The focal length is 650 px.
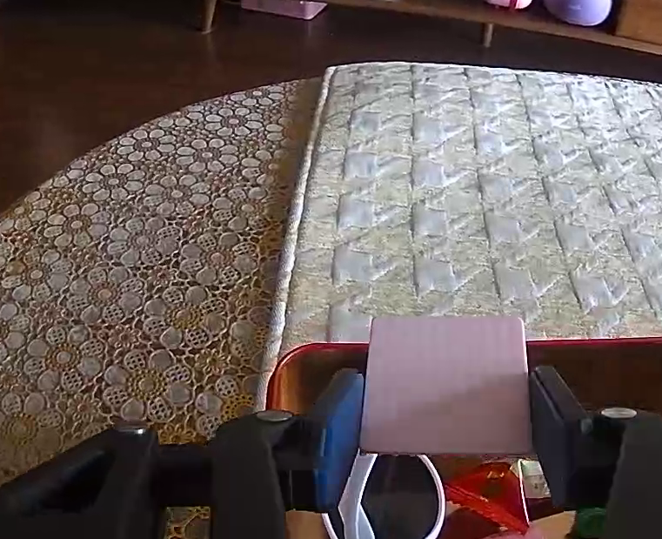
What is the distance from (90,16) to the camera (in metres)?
1.84

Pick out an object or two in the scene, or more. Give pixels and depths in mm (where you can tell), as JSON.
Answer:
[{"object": "quilted table cover", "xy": [610, 205], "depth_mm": 389}, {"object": "flat pink block", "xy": [447, 383]}]

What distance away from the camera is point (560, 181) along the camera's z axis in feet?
1.34

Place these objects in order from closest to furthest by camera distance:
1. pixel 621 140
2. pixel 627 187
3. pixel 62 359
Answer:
pixel 62 359
pixel 627 187
pixel 621 140

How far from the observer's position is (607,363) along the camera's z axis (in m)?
0.23

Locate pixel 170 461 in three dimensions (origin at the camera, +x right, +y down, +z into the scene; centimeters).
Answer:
(-2.5, 2.9, 9.6)

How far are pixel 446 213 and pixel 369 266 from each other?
0.07 meters

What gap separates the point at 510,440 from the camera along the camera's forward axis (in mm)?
127

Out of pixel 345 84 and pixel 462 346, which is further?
pixel 345 84

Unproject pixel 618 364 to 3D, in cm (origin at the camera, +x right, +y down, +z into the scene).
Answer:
(10.9, 3.8, 23.1)

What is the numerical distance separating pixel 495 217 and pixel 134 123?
1187 mm

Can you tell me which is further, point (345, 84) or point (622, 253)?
point (345, 84)

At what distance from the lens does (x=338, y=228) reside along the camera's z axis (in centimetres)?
36.9

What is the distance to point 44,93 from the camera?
1.51 m

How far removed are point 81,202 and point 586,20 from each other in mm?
1435

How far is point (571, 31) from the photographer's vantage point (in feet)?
4.81

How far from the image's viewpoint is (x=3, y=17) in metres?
1.89

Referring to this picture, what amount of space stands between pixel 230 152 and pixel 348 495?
0.949 ft
